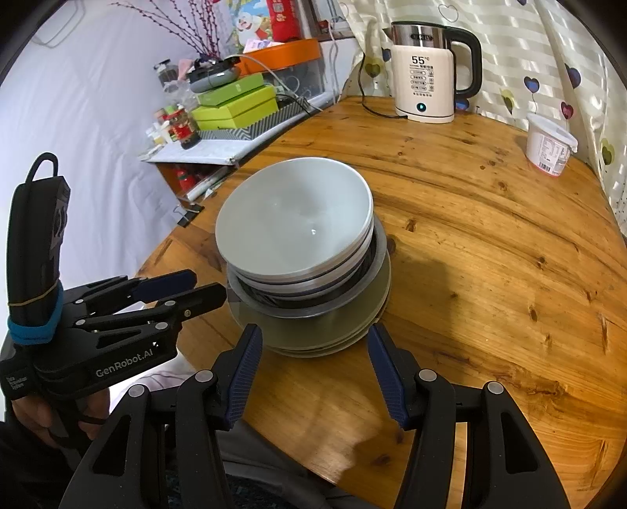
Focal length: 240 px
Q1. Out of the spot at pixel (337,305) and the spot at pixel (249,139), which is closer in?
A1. the spot at pixel (337,305)

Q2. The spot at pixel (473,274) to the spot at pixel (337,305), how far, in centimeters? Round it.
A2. 16 centimeters

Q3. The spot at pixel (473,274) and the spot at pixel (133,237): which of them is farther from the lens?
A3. the spot at pixel (133,237)

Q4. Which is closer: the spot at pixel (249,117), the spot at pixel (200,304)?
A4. the spot at pixel (200,304)

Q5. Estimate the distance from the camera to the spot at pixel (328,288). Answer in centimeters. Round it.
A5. 15 centimeters

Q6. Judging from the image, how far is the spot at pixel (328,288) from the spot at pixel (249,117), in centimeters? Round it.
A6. 57 centimeters

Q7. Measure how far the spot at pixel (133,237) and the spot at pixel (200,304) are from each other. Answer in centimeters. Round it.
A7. 114 centimeters

